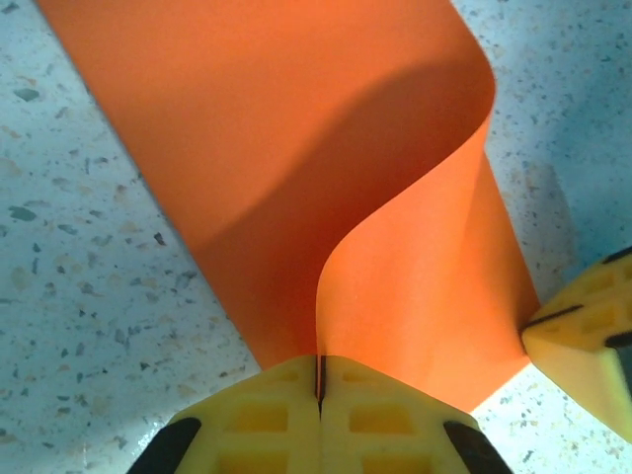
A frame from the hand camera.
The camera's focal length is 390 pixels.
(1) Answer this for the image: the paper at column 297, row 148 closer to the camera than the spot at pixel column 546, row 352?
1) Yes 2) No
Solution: 1
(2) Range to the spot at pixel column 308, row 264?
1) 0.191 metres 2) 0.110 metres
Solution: 2
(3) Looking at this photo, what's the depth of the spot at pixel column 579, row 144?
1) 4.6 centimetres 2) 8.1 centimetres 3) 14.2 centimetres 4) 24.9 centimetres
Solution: 3
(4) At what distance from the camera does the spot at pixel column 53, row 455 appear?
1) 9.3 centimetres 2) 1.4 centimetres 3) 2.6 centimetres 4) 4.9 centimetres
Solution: 1
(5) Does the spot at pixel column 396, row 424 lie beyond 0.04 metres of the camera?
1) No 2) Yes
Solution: 2
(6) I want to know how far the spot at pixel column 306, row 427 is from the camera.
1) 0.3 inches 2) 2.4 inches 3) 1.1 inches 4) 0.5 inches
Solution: 2
